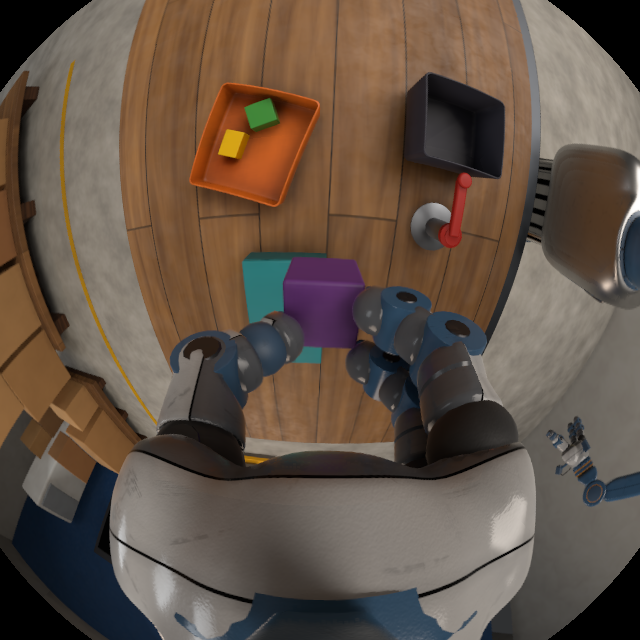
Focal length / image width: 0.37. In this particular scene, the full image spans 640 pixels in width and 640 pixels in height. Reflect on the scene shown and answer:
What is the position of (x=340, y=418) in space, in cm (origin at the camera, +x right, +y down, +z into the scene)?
(6.3, 30.2, 68.1)

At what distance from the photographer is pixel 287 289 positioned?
0.11m

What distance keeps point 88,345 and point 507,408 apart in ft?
15.81

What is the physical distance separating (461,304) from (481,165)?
0.974 ft

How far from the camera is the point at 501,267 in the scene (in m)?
0.41

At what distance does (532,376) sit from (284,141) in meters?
2.93

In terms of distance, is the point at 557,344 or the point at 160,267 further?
the point at 557,344

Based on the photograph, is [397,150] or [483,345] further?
[397,150]

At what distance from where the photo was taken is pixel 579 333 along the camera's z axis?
58.11 inches

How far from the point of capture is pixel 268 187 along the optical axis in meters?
0.35

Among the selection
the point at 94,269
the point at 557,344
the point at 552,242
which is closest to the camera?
the point at 552,242

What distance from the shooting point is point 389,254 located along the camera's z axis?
41.0cm

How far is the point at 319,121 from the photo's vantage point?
286 millimetres

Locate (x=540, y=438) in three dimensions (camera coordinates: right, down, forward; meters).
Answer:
(3.667, 1.971, 2.346)

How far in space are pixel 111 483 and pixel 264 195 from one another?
6015mm

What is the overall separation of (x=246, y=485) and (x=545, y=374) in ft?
10.48

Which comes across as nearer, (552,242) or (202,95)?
(202,95)

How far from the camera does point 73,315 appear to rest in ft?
4.79

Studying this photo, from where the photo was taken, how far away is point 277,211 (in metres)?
0.37

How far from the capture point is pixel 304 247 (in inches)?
16.04

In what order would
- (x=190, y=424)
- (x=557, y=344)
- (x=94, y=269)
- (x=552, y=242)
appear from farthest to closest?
(x=557, y=344) → (x=94, y=269) → (x=552, y=242) → (x=190, y=424)

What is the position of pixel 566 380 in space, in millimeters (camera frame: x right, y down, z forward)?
(3395, 833, 1903)

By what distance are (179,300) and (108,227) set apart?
1.40 m
